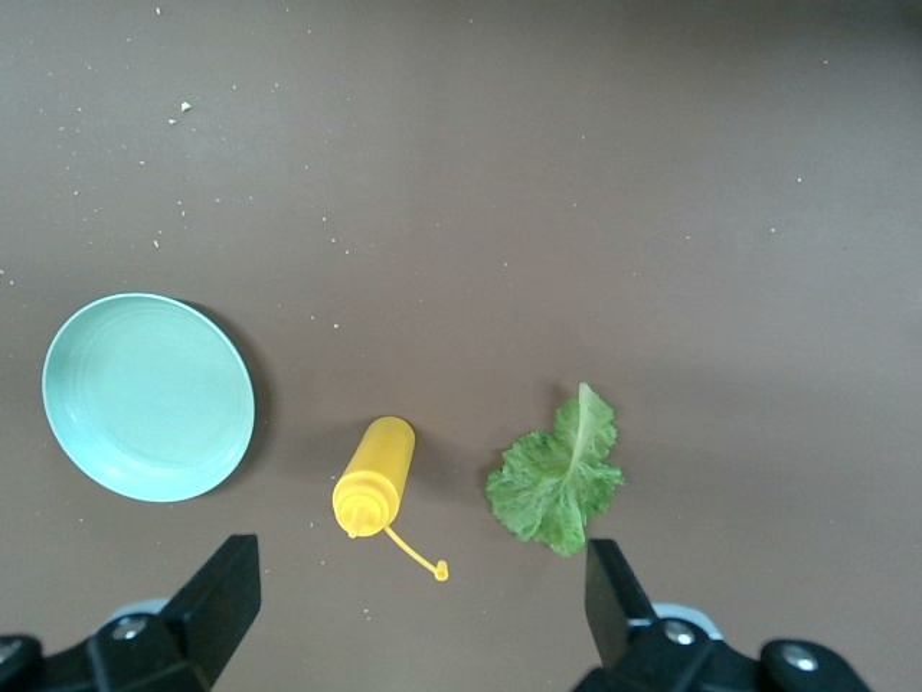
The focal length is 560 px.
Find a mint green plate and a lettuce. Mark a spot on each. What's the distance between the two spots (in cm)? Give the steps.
Mint green plate: pixel (146, 385), depth ≈ 52.3 cm
Lettuce: pixel (555, 482), depth ≈ 50.8 cm
Gap across the image ≈ 39.3 cm
Depth gap = 52.3 - 50.8 = 1.5 cm
Straight-line distance = √(gap across the image² + depth gap²) = √(39.3² + 1.5²) = 39.3 cm
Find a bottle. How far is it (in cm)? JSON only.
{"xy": [369, 489], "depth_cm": 37.9}
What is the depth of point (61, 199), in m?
0.497
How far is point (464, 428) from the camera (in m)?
0.521
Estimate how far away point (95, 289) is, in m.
0.512
